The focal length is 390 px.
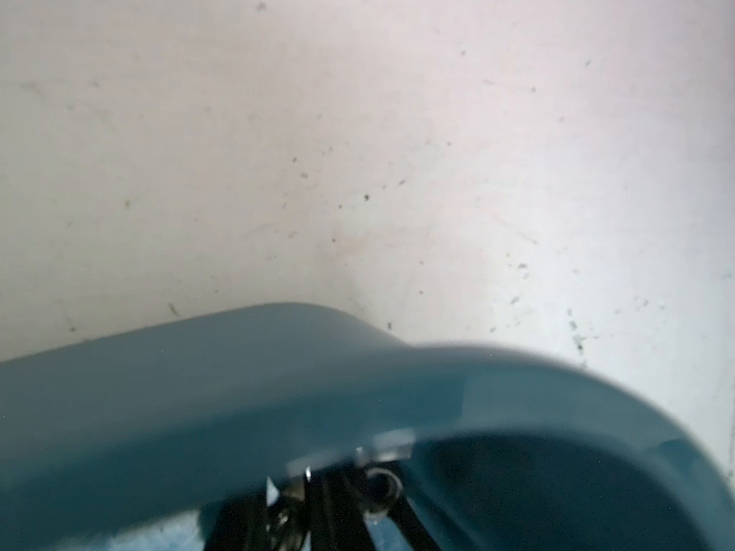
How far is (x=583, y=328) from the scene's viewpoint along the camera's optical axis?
13.7 cm

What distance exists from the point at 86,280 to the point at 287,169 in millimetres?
50

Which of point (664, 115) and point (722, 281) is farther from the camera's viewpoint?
point (722, 281)

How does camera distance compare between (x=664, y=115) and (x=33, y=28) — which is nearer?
(x=33, y=28)

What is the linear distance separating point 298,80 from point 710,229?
14.5 cm

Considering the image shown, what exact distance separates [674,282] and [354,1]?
13.3 cm

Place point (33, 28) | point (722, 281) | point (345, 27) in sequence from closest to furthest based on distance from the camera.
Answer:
1. point (33, 28)
2. point (345, 27)
3. point (722, 281)

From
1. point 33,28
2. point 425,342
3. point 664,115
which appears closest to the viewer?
point 33,28

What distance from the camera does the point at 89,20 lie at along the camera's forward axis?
0.215ft

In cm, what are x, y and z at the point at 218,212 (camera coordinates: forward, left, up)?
(8.3, 3.4, 1.3)

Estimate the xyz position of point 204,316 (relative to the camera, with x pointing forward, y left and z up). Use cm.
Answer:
(8.6, 3.8, -0.9)

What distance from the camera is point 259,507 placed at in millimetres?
77

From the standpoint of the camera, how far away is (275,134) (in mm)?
85

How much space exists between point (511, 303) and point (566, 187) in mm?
34

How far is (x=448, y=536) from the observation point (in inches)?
3.99

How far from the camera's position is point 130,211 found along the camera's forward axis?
2.95 inches

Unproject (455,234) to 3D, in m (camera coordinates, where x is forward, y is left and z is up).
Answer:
(0.111, -0.022, 0.011)

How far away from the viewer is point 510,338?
0.413 feet

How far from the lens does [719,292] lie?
0.161 metres

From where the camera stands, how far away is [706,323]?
0.530 ft

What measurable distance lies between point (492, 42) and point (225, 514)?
11.8 centimetres

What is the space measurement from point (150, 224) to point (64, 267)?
0.019 meters

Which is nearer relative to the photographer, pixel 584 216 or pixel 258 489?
pixel 258 489
